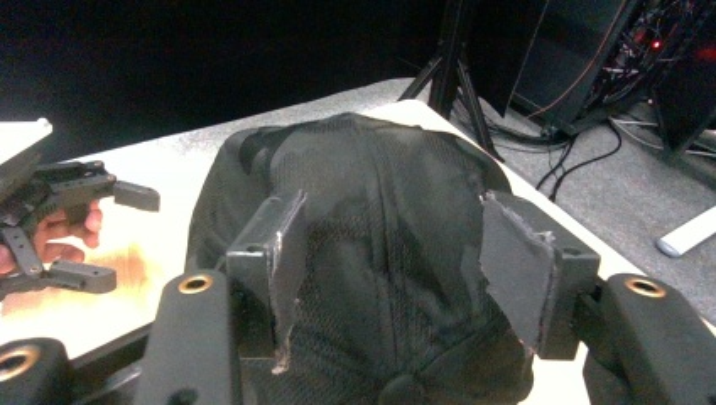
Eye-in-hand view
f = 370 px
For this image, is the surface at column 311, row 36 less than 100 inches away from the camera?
Yes
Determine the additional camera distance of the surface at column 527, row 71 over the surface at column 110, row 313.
45.7 inches
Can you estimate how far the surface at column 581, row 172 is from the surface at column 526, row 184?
46.2 inches
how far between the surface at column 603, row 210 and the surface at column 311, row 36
47.0 inches
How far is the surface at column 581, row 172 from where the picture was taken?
57.6 inches
